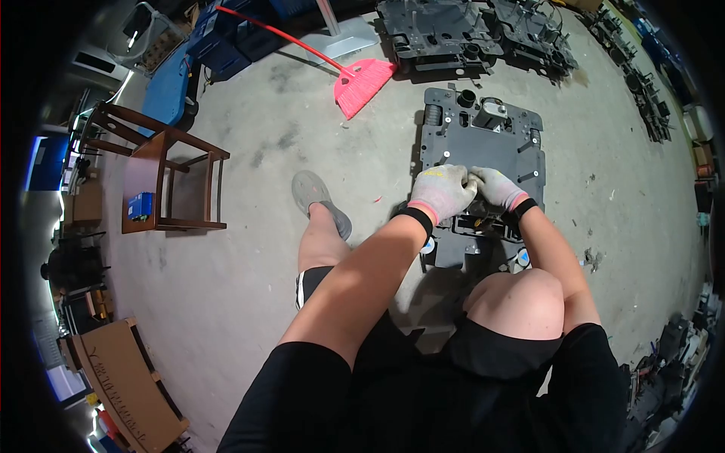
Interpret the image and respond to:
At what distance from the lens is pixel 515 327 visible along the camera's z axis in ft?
0.854

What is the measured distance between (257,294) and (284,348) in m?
0.783

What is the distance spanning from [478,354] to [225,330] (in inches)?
43.43

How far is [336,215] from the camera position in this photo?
76.3cm

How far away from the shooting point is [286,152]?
837 millimetres

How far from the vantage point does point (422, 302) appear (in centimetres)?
81.9

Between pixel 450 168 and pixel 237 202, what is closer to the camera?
pixel 450 168

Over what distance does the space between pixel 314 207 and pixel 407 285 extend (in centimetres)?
42.6

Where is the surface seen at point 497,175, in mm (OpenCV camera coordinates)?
(265, -146, 445)

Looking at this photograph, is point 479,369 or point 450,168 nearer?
point 479,369

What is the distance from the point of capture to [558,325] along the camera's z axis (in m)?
0.245

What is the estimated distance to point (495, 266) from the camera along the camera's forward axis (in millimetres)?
660

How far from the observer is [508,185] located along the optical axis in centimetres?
42.9

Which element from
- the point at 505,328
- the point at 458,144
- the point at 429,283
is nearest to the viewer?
the point at 505,328

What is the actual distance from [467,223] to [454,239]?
0.218 feet

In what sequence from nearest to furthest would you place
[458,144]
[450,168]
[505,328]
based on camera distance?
[505,328]
[450,168]
[458,144]

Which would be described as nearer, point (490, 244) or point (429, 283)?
point (490, 244)

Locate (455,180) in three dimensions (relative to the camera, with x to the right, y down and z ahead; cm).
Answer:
(13.8, -10.7, 37.7)

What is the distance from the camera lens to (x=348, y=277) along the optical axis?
0.894ft

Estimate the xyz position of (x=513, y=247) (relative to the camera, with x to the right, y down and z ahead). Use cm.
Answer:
(43.4, 2.0, 64.1)

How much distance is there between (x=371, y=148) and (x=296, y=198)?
0.327m

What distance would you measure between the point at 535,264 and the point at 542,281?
0.123 meters

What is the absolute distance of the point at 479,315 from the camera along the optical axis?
336 mm
